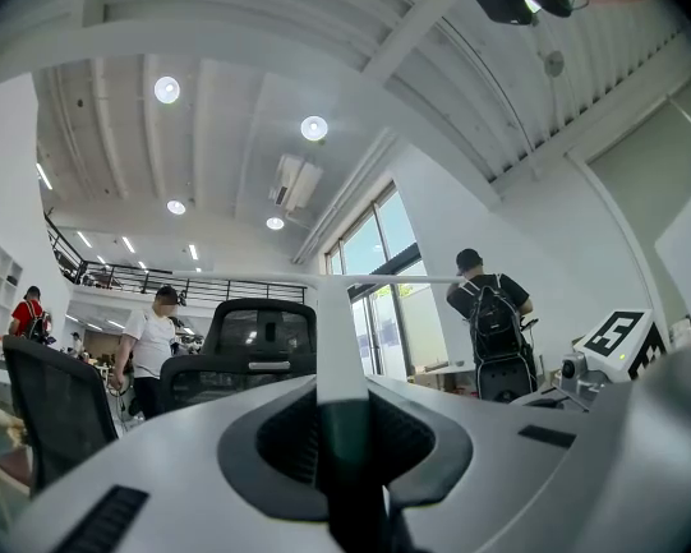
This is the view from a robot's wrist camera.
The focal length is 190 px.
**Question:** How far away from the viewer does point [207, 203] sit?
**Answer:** Roughly 4.899 metres from the viewpoint.

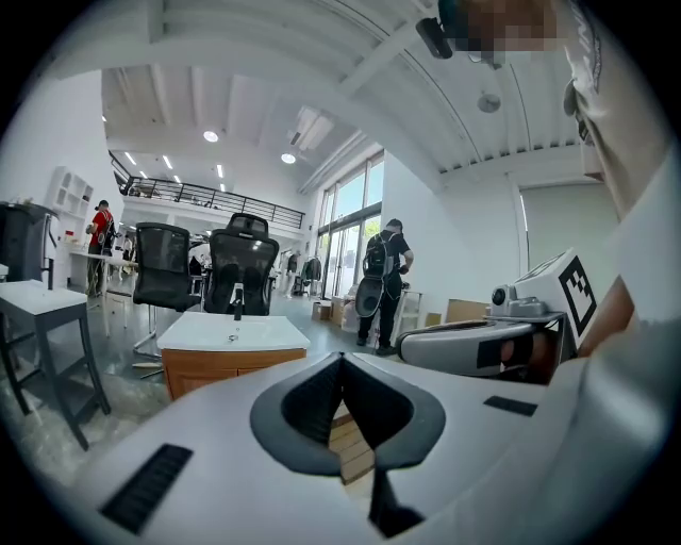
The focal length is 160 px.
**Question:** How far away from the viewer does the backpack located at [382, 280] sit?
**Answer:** Roughly 1.618 metres from the viewpoint.

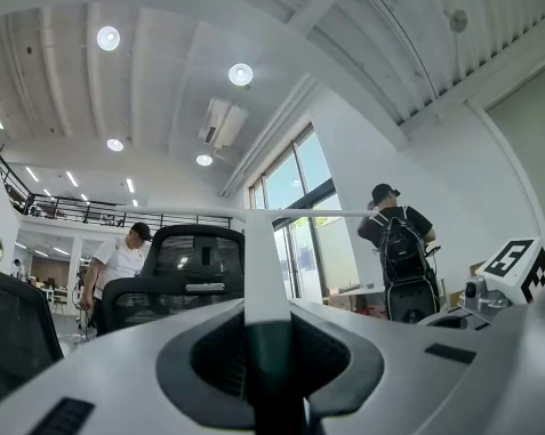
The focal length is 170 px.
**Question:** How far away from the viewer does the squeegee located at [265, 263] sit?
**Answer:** Roughly 0.102 metres from the viewpoint.

